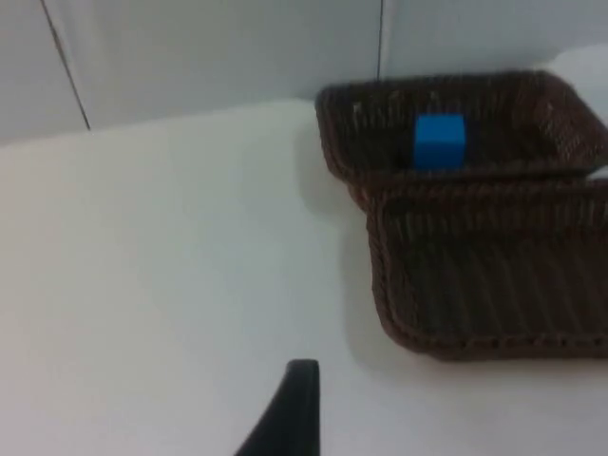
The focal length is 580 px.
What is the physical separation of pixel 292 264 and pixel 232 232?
0.262 feet

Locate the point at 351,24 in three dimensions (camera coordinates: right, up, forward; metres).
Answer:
(0.054, 0.270, 0.739)

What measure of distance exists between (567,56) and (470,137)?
0.287m

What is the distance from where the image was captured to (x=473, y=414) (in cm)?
44.7

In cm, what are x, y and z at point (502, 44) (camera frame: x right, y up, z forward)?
(27.1, 27.1, 82.1)

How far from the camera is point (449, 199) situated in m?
0.550

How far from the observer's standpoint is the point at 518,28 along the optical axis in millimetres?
810

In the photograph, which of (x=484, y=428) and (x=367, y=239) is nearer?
(x=484, y=428)

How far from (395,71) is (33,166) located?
48.1cm

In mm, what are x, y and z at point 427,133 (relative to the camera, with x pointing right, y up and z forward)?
(124, 109, 605)

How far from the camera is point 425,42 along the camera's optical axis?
0.784m

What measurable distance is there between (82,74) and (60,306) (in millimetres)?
305

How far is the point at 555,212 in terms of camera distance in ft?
1.808

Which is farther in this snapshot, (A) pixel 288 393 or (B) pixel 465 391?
(B) pixel 465 391

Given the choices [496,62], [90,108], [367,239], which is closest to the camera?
[367,239]

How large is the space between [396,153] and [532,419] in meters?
0.336

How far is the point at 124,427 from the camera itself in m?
0.448

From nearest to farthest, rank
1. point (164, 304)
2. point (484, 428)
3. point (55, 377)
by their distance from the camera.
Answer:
point (484, 428)
point (55, 377)
point (164, 304)

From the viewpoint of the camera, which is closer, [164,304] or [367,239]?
[164,304]

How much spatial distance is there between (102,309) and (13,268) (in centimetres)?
11.4

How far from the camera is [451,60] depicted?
817 millimetres

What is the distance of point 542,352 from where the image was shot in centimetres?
42.4

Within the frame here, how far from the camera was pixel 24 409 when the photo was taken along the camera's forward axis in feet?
1.517
